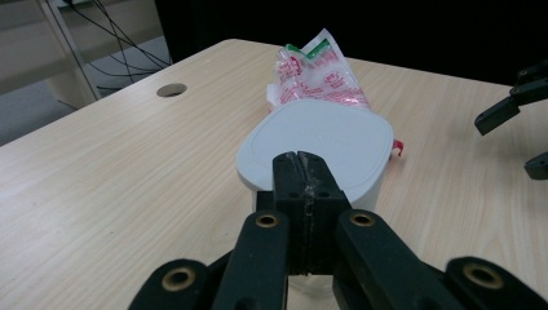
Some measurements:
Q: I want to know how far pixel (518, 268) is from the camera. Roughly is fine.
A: roughly 21 cm
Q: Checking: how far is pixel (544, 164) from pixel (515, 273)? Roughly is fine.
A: roughly 9 cm
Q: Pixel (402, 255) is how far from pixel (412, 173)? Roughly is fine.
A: roughly 26 cm
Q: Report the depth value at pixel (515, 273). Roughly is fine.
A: roughly 21 cm
